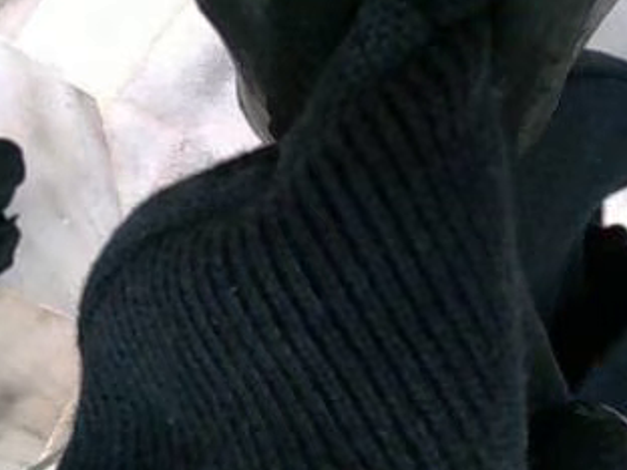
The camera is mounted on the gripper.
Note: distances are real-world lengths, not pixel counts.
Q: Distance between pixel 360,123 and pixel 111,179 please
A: Approximately 84.9 cm.
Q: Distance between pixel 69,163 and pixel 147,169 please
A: Approximately 9.1 cm.
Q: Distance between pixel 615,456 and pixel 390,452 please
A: Approximately 4.4 cm.
